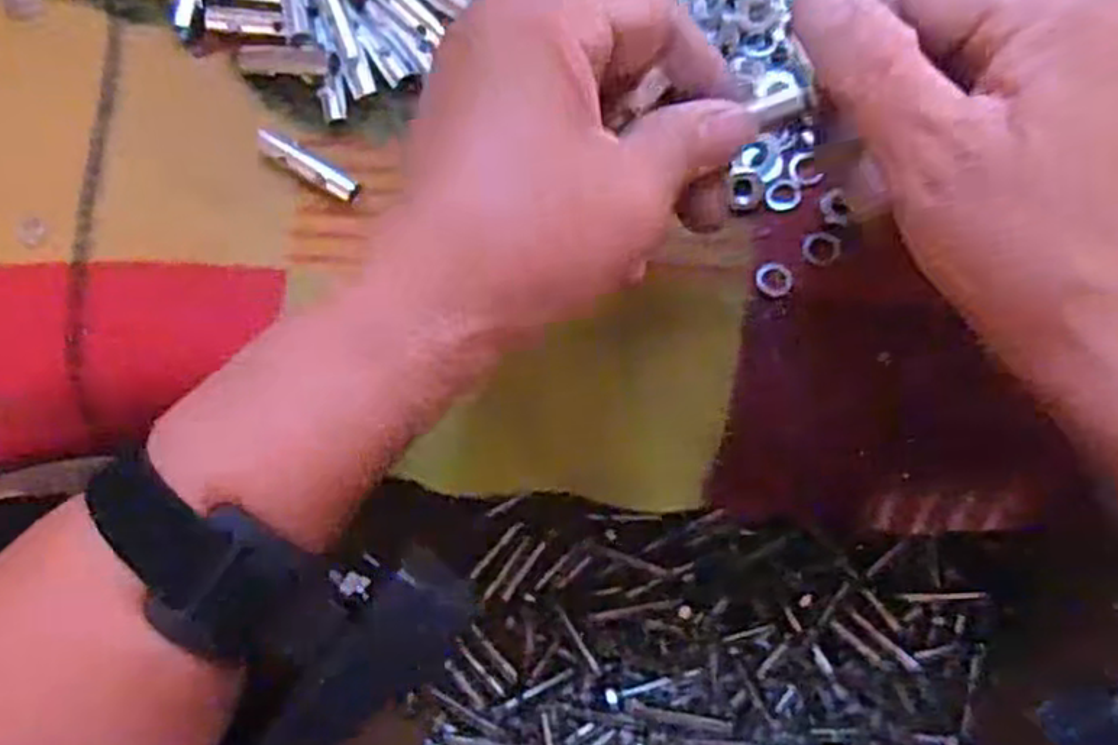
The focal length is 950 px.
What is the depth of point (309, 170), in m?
0.357
